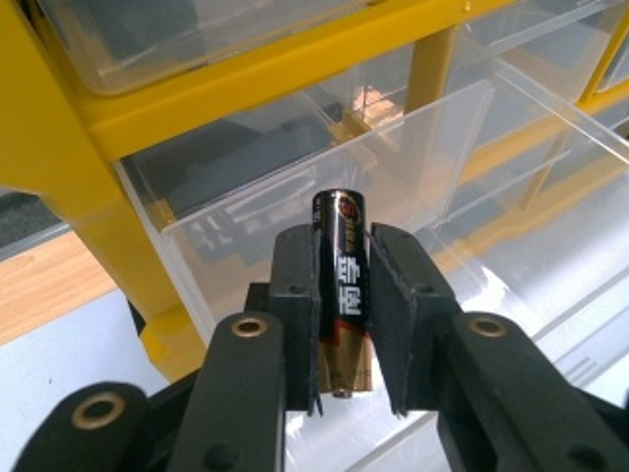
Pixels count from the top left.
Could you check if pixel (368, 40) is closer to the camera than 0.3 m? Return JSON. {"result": true}
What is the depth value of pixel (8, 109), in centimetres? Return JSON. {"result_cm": 8.1}
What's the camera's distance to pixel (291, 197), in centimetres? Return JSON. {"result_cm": 11.3}
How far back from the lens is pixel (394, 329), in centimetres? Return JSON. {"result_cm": 8.4}
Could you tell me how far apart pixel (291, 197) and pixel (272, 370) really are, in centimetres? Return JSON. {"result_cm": 6.0}
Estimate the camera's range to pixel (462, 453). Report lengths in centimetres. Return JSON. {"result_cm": 6.6}
